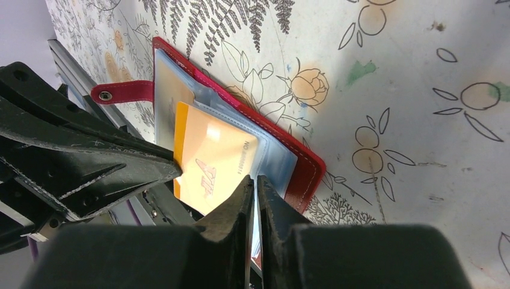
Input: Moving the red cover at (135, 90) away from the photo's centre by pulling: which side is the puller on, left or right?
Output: Left
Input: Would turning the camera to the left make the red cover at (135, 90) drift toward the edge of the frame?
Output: No
